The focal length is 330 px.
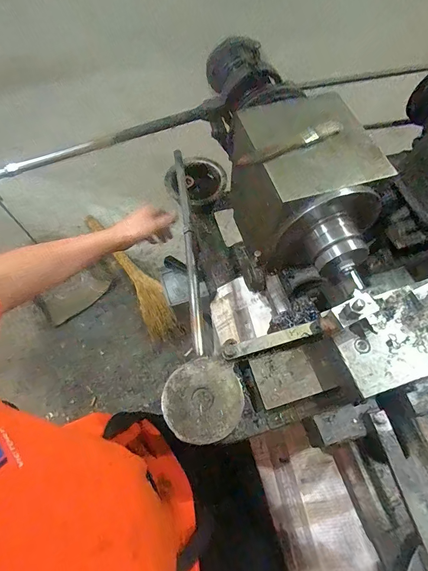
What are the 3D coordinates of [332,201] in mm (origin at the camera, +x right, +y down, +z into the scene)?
(145, -102, 403)

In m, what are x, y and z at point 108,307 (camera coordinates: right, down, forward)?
(-0.454, 0.096, 1.429)

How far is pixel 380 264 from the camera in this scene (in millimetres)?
675

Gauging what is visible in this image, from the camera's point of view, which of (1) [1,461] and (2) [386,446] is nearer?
(1) [1,461]

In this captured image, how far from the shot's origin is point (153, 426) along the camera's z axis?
0.60 meters

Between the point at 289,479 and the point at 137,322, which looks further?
the point at 137,322

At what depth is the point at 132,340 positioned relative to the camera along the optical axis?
1.37 m

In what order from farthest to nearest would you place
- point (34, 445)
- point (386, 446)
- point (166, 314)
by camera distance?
1. point (166, 314)
2. point (386, 446)
3. point (34, 445)

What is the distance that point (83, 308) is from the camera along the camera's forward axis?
1430 millimetres

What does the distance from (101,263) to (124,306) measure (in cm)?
25.7

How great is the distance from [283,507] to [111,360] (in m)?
0.98

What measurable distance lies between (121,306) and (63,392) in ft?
1.31

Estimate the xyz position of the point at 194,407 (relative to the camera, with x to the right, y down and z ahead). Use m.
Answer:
(-0.024, 0.149, 0.404)

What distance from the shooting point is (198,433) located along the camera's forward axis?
1.270 ft

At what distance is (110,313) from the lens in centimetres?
142.4

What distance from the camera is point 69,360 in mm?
1326

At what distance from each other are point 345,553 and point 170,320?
101.0 cm

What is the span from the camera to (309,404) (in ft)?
1.40

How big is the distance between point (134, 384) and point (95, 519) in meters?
1.06

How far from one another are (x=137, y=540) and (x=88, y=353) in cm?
113.3

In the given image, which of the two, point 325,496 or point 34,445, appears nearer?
point 34,445

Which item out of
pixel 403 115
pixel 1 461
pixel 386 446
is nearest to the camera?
pixel 1 461

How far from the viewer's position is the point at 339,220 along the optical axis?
16.79 inches
